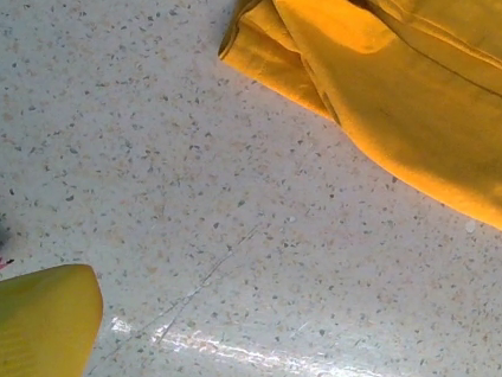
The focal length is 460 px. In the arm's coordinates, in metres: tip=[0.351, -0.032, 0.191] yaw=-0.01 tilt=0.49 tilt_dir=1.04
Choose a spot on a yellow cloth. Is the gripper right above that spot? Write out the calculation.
Yellow cloth: at (500, 43)
Spot straight below the gripper: (248, 166)
Gap right in the picture ≈ 0.159 m
Gap up in the picture ≈ 0.074 m
Picture right, in the arm's axes = (cos(yaw), sin(yaw)) = (cos(-0.01), sin(-0.01)) = (1.000, -0.010)
Picture up, in the arm's axes = (-sin(yaw), cos(yaw)) = (0.010, 1.000)
Move = gap right × picture right + gap up × picture up = 0.159 × (1.000, -0.010) + 0.074 × (0.010, 1.000) = (0.160, 0.072) m
Target = tip + move = (0.351, -0.032) + (0.160, 0.072) = (0.511, 0.040) m
Length of the move = √(0.160² + 0.072²) = 0.175 m
Lined up (within 0.02 m)? 0.175 ≥ 0.02, so no
